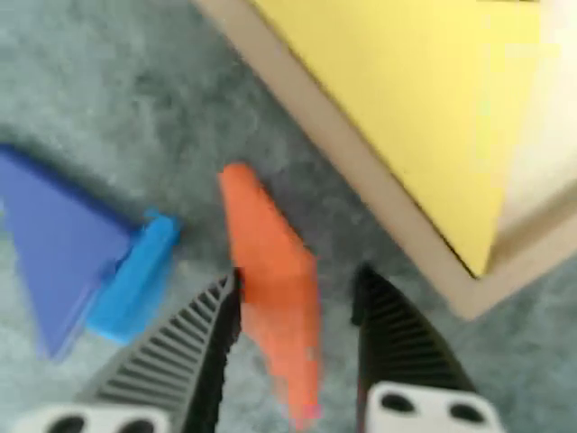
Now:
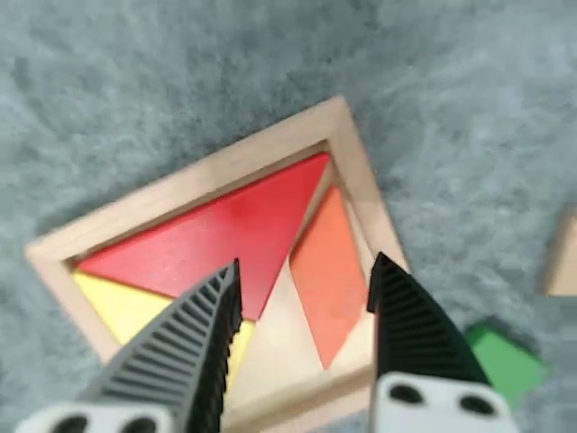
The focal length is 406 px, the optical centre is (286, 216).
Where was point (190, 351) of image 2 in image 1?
on the gripper
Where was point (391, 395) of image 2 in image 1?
on the gripper
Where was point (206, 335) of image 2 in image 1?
on the gripper
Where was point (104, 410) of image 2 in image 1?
on the gripper
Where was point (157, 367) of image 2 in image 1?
on the gripper
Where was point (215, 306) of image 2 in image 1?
on the gripper
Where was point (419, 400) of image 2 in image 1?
on the gripper
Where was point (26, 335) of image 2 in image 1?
[196, 150]
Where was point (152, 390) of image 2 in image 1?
on the gripper
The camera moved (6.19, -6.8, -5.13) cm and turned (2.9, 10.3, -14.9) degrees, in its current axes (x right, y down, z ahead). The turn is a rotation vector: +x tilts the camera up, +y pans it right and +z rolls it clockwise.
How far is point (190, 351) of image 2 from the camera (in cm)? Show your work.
Same point in image 1: it moves with the camera, so can't triangulate
Depth ≈ 8.9 cm
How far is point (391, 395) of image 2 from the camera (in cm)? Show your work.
Same point in image 1: it moves with the camera, so can't triangulate
Depth ≈ 7.5 cm
